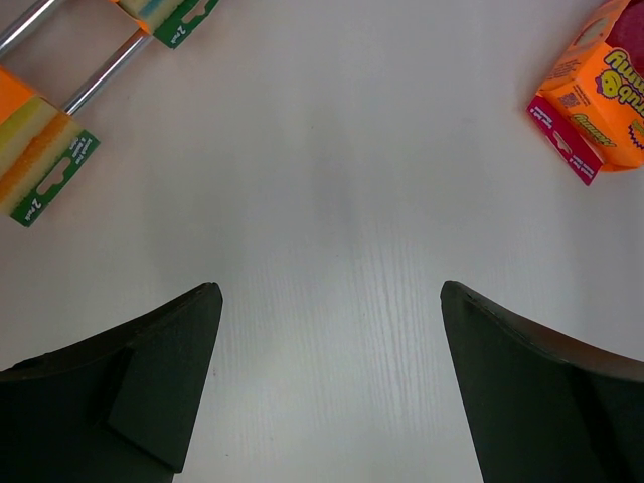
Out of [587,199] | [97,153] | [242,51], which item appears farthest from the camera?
[587,199]

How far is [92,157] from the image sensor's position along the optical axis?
0.902 ft

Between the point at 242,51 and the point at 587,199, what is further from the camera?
the point at 587,199

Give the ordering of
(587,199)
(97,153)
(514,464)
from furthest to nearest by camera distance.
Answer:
(587,199) > (97,153) > (514,464)

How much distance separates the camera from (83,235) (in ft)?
0.894

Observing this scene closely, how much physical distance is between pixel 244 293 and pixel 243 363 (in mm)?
52

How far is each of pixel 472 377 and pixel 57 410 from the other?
0.342ft

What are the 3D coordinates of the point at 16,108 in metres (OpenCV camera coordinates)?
(-0.156, -0.067, 0.196)

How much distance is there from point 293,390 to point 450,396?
0.132 meters

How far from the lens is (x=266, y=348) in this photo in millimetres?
296

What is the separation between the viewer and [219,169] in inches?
11.53

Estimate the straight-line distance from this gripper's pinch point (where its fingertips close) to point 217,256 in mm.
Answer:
164

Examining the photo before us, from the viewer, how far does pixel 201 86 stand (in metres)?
0.292

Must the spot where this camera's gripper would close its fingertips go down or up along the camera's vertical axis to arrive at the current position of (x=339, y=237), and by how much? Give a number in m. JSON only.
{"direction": "up", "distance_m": 0.022}

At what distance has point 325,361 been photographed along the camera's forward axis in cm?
30.6

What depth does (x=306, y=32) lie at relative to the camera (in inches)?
12.19

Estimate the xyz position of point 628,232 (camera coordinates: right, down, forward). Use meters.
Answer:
(0.286, -0.009, 0.369)

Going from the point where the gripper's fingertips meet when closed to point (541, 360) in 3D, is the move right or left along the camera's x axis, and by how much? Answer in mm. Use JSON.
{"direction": "right", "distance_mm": 42}

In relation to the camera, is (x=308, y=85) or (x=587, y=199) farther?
(x=587, y=199)

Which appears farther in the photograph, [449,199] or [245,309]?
[449,199]

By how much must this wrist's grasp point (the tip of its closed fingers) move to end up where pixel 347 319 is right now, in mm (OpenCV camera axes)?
(15, 42, 161)

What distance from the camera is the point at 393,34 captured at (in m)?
0.325

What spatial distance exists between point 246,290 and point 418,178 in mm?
165

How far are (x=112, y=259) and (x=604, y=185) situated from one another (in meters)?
0.427

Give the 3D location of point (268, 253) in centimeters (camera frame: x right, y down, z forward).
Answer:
(-4.5, 0.8, 29.9)

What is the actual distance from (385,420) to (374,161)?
20.8 cm

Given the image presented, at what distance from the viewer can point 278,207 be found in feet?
0.989
